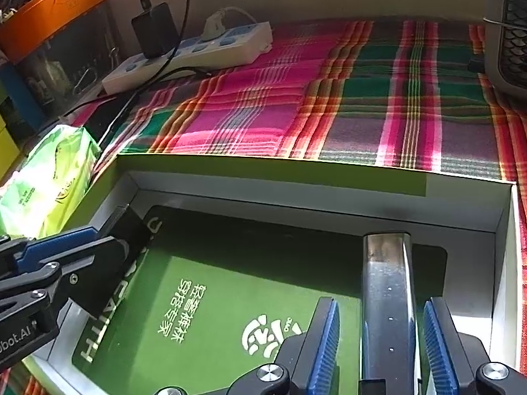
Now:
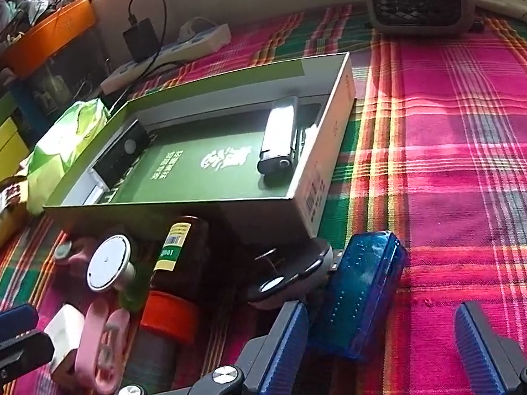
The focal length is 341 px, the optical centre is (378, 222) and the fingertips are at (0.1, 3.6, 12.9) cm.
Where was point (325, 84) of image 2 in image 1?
[460, 216]
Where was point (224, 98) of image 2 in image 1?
[278, 191]
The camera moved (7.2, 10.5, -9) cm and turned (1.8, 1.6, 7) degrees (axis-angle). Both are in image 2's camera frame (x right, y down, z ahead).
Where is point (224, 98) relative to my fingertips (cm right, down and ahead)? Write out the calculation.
In image 1: (278, 191)
Lens distortion: too large to triangulate
Estimated depth: about 25.9 cm
Right of the camera: about -13.2 cm
Down from the camera: about -10.7 cm
From the fingertips = (right, down, depth) - fingertips = (-13.2, -10.7, 25.9) - (0.1, 3.6, 12.9) = (-13.3, -14.3, 13.0) cm
Would the fingertips close on that exact spot? no
